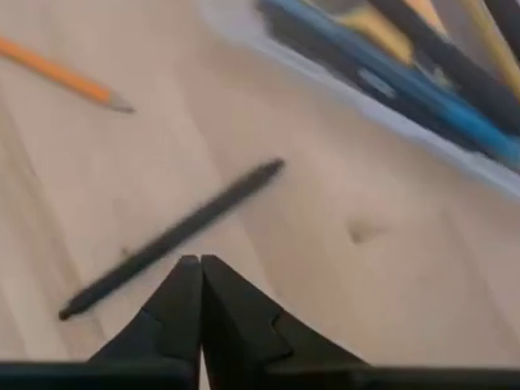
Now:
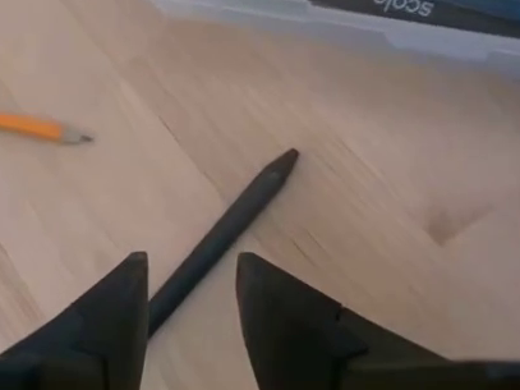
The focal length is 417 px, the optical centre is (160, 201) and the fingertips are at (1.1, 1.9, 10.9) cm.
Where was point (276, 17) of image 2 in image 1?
[297, 68]
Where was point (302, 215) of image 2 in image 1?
[274, 204]
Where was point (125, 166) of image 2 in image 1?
[155, 139]
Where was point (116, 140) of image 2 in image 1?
[152, 116]
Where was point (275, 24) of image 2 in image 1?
[293, 71]
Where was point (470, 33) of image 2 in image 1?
[410, 121]
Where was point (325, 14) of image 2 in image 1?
[328, 79]
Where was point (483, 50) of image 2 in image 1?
[414, 132]
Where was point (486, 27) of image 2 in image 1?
[419, 115]
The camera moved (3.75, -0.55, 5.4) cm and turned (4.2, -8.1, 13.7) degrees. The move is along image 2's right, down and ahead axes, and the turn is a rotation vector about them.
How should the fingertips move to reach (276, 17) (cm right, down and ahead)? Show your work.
In image 1: (297, 68)
Lens distortion: small
Without the rotation = (297, 68) rotated by (-4.2, 8.1, -13.7) degrees = (327, 58)
Disparity in x = 327 − 276 = 51 px
Pixels from centre = 327 − 160 = 167 px
Depth = (focal length × move right − pixels from centre × move ahead) / disparity = (417 × 3.75 − 167 × 5.4) / 51 = (1563.75 − 901.8) / 51 = 661.95 / 51 = 13.0 cm
Right of the camera = (x − centre x) × depth / focal length = (276 − 160) × 13.0 / 417 = 3.6 cm
Down from the camera = (y − centre y) × depth / focal length = (17 − 201) × 13.0 / 417 = -5.7 cm
Offset = (right, down, depth) − fingertips = (3.6, -5.7, 13.0) − (1.1, 1.9, 10.9) = (2.5, -7.6, 2.1) cm
Between the fingers? no
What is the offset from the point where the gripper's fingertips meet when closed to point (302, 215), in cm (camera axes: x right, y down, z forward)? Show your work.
In image 1: (274, 204)
Lens distortion: small
Without the rotation = (274, 204) rotated by (-4.2, 8.1, -13.7) degrees = (341, 200)
Disparity in x = 341 − 302 = 39 px
Pixels from centre = 341 − 160 = 181 px
Depth = (focal length × move right − pixels from centre × move ahead) / disparity = (417 × 3.75 − 181 × 5.4) / 39 = (1563.75 − 977.4) / 39 = 586.35 / 39 = 15.0 cm
Right of the camera = (x − centre x) × depth / focal length = (302 − 160) × 15.0 / 417 = 5.1 cm
Down from the camera = (y − centre y) × depth / focal length = (215 − 201) × 15.0 / 417 = 0.5 cm
Offset = (right, down, depth) − fingertips = (5.1, 0.5, 15.0) − (1.1, 1.9, 10.9) = (4.0, -1.4, 4.1) cm
Between the fingers? no
